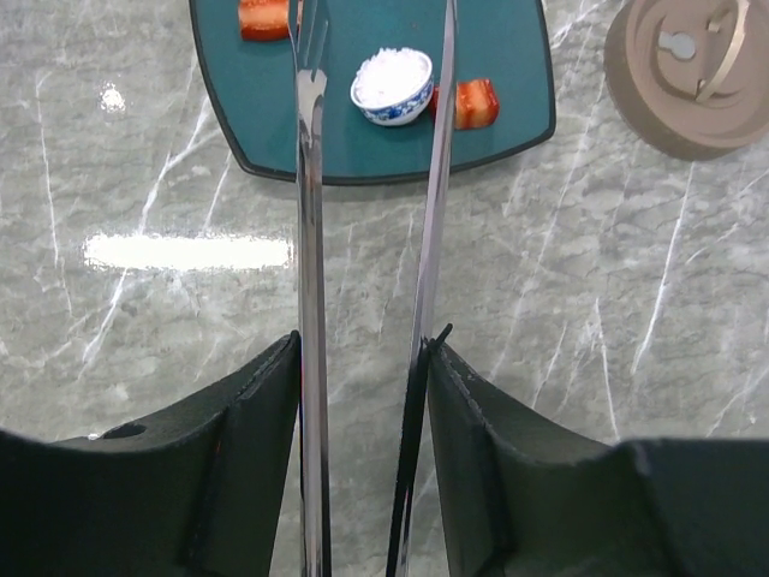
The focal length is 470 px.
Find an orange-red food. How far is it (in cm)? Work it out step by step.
Pixel: (262, 18)
Edge pixels: (239, 20), (287, 20)
Size in the image = 287 − 239 = 48 px
Actual size ≈ 2.4 cm
Distance from the camera = focal length × actual size ÷ size in the image = 470 × 2.4 ÷ 48 = 23.5 cm
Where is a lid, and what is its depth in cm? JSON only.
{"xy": [685, 60], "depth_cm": 27.6}
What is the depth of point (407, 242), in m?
0.26
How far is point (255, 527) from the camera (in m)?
0.10
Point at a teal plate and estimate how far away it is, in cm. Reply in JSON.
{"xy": [502, 47], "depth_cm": 26.0}
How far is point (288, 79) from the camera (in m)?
0.24
